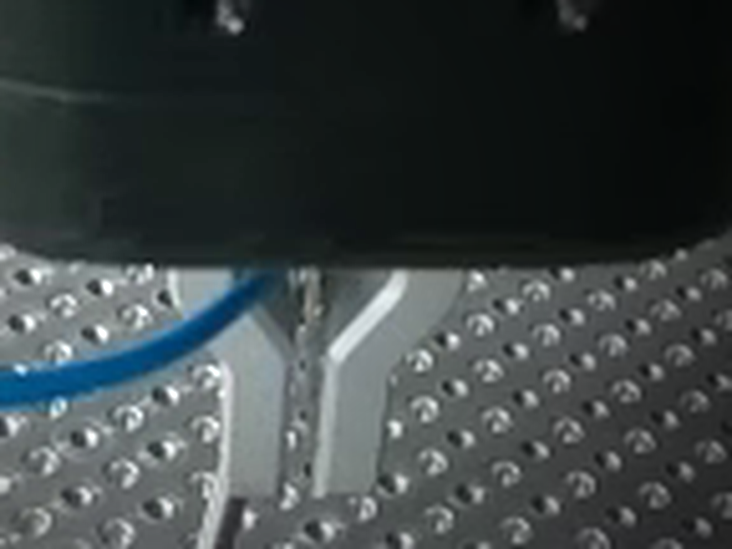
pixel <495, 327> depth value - 18.0 in.
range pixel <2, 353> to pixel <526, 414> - 5.6 in.
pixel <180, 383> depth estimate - 15.9 in.
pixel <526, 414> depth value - 16.9 in.
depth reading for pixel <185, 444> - 15.2 in.
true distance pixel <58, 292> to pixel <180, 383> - 1.8 in.
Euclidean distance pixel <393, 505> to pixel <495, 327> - 3.4 in.
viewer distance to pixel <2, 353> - 15.6 in.
